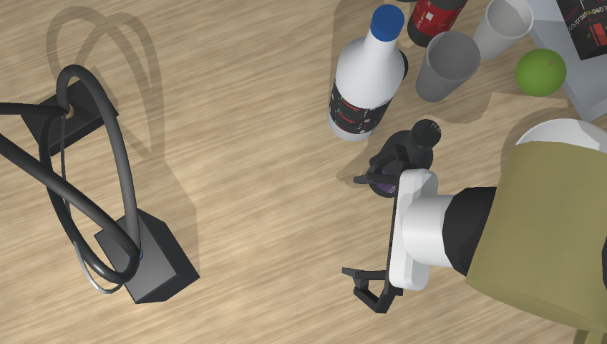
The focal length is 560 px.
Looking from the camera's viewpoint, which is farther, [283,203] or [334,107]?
[283,203]

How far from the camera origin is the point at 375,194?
0.797m

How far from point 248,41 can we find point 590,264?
61.3 centimetres

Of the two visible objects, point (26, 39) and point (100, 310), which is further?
point (26, 39)

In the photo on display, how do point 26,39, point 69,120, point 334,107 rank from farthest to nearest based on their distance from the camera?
point 26,39 > point 69,120 > point 334,107

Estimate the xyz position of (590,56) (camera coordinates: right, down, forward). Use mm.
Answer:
(418, -168, 820)

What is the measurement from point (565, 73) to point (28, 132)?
765mm

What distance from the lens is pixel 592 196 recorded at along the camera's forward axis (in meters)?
0.350

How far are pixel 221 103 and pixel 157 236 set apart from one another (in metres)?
0.254

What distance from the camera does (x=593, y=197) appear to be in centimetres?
35.0

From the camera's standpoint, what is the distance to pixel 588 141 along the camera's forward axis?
79.7 centimetres

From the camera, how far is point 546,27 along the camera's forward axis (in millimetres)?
837

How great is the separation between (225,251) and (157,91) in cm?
25.4

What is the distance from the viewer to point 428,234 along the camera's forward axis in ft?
1.471

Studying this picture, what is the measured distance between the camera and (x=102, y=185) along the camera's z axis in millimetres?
790

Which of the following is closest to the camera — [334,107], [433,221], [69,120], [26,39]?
[433,221]

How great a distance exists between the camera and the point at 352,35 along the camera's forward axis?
845mm

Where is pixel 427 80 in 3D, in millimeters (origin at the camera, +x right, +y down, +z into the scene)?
(167, -122, 754)

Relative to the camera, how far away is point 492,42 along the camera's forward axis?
779mm

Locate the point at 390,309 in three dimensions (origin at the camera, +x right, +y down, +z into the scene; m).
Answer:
(0.118, 0.186, 0.765)

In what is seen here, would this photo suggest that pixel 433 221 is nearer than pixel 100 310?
Yes

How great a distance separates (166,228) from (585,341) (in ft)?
1.865

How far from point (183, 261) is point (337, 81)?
296mm
